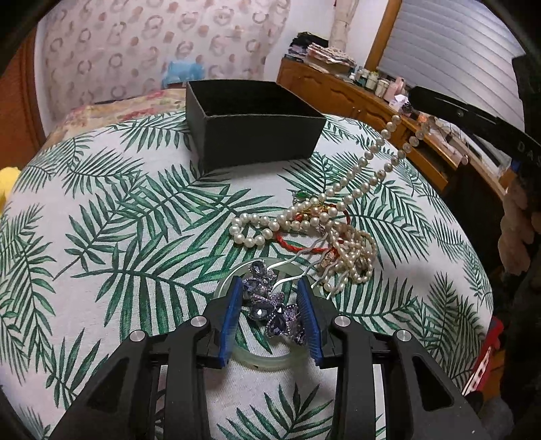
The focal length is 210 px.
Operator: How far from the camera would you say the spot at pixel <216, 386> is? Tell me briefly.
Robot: The z-distance from the camera to the spot at pixel <216, 386> is 9.0 centimeters.
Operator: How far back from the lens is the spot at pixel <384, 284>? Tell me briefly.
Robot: Seen from the camera, the spot at pixel <384, 284> lies at a depth of 15.7 centimeters.
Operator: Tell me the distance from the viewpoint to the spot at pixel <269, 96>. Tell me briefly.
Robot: The range from the camera to the spot at pixel <269, 96> is 25.5 centimeters.
